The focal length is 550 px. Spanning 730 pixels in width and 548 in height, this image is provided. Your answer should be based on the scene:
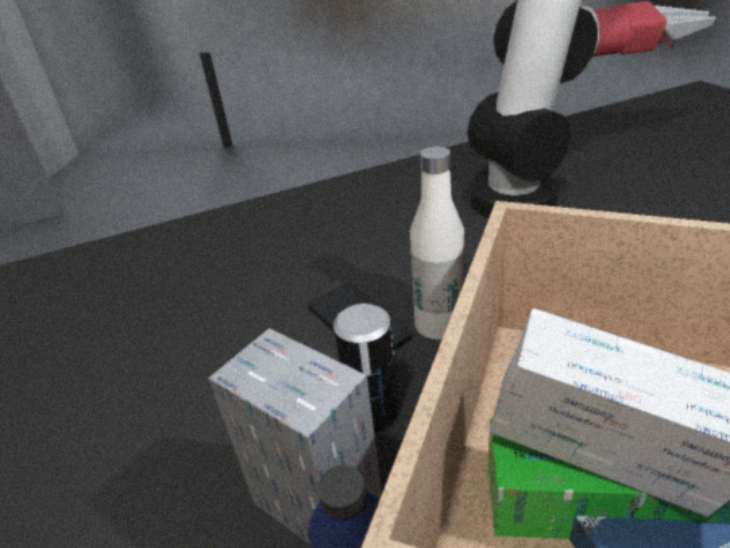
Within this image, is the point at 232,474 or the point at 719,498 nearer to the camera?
the point at 719,498

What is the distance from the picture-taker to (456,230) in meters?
0.60

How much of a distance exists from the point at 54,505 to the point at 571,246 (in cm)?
57.7

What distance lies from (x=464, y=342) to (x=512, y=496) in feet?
0.41

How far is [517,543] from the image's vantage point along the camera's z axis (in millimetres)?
461

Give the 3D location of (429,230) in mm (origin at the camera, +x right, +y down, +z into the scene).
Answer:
(70, -47, 590)

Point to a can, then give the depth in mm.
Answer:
(370, 357), 503 mm

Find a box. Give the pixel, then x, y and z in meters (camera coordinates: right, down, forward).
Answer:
(636, 413), at (0.177, 0.091, 0.359)

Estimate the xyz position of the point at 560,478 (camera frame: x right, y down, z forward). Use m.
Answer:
(0.153, 0.159, 0.429)

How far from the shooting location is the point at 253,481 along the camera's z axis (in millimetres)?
484

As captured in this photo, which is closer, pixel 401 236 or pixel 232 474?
pixel 232 474

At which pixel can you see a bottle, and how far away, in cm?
(436,247), 59.5 cm

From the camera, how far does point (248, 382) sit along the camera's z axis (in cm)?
41.0

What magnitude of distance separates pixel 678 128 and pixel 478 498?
94.3 cm

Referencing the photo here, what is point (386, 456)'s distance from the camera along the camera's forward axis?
0.55 meters

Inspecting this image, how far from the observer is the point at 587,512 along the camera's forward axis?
434 millimetres

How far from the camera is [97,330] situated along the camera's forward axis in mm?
750

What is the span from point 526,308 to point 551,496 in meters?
0.26

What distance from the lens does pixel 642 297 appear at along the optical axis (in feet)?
1.91
